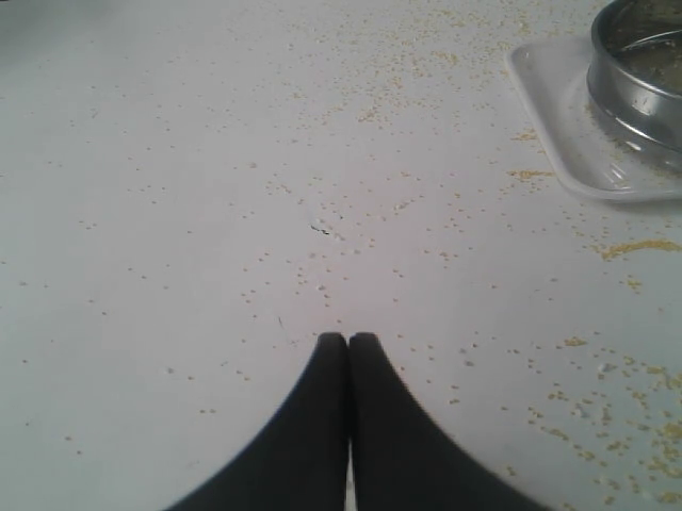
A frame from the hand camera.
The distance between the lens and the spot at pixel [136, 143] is sixteen inches.
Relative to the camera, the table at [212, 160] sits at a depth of fifteen inches.
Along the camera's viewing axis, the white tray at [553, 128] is fourteen inches out.
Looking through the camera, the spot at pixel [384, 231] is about thirteen inches away.
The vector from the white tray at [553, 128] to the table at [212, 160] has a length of ten inches.
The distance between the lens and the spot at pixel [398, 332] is eleven inches.
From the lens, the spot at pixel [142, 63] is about twenty inches away.
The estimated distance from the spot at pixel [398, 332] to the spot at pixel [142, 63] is fifteen inches.
